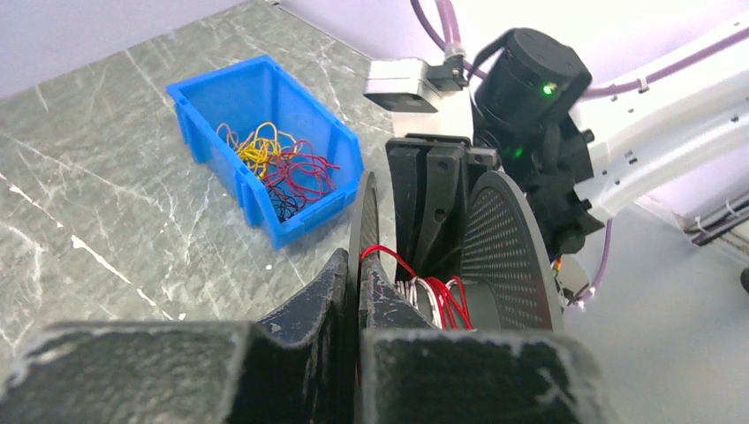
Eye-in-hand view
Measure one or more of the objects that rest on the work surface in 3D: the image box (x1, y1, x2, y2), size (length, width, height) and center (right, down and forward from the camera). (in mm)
- blue plastic bin: [167, 56, 364, 249]; [246, 162, 111]; [-142, -79, 522] mm

